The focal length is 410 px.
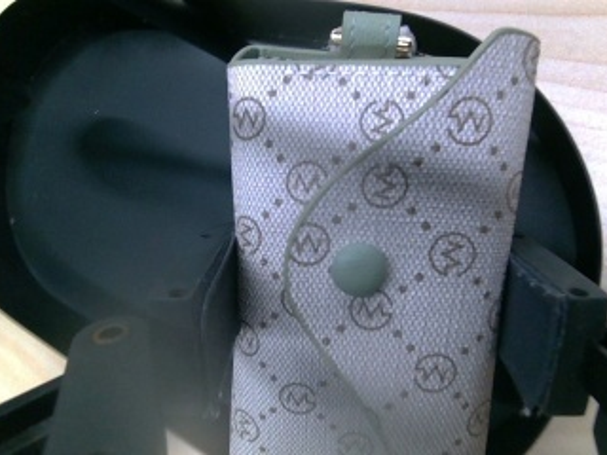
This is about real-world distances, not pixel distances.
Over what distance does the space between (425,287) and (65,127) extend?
220mm

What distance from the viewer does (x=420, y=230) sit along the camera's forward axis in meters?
0.071

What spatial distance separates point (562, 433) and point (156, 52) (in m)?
0.214

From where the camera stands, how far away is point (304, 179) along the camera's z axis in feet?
0.241

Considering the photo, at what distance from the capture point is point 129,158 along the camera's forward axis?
20.0cm

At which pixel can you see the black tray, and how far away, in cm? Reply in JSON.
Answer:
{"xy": [90, 190], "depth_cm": 21.3}

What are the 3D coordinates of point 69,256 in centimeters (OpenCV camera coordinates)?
(-12.2, 1.5, 22.0)

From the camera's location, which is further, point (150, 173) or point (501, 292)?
point (150, 173)

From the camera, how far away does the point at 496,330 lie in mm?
79

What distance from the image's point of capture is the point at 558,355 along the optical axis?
0.066 metres

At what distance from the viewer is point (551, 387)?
67 millimetres

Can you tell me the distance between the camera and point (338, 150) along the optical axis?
7.1 cm

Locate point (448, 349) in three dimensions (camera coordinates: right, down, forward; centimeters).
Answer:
(2.7, 2.3, 7.6)

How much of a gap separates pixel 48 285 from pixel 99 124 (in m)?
0.092

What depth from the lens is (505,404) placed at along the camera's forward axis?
0.108m

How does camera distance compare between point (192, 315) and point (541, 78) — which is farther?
point (541, 78)

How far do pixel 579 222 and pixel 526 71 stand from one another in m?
0.069

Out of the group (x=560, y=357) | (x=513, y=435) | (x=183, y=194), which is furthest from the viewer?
(x=183, y=194)
